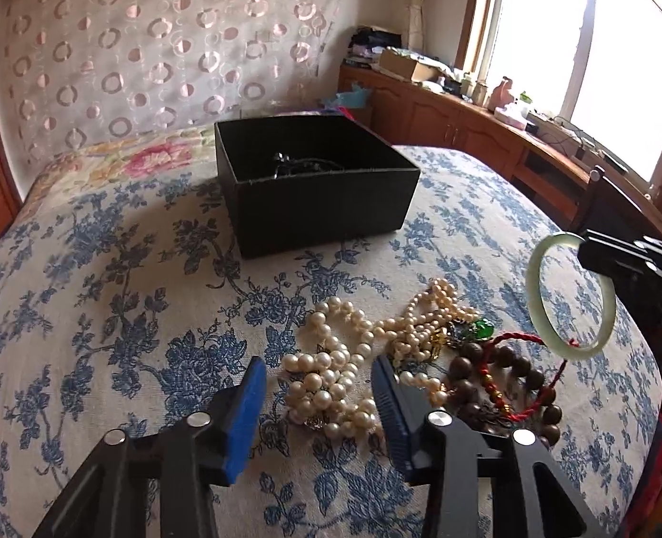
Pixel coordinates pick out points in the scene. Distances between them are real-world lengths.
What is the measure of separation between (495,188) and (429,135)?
1304 millimetres

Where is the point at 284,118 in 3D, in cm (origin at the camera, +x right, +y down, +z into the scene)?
(-4.1, -13.9, 24.3)

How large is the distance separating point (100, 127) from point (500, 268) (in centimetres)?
212.9

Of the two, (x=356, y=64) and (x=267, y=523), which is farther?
(x=356, y=64)

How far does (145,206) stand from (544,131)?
1731mm

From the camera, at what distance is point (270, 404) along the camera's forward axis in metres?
0.12

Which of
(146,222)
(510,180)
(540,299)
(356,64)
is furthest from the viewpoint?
(356,64)

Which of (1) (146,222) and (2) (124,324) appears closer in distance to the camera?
(2) (124,324)

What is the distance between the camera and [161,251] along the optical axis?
0.596 feet

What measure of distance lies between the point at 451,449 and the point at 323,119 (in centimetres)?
27.6

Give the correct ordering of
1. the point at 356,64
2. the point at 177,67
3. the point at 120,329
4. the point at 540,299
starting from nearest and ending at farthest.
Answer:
the point at 540,299 < the point at 120,329 < the point at 177,67 < the point at 356,64

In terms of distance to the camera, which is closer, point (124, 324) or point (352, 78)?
point (124, 324)

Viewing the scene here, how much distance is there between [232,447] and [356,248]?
163 millimetres

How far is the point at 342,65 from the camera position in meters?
1.82

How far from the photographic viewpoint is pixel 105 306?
0.468ft

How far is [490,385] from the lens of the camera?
0.443ft

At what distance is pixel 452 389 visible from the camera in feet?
0.45

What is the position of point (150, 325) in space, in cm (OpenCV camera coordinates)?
(-10.2, 3.0, 14.1)

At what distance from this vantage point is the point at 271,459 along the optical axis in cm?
10.5

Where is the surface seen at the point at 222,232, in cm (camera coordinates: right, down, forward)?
(-7.8, -2.8, 20.2)

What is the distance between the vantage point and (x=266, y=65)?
5.259 feet

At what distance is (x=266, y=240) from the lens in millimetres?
180

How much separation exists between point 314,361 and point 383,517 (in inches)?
3.11
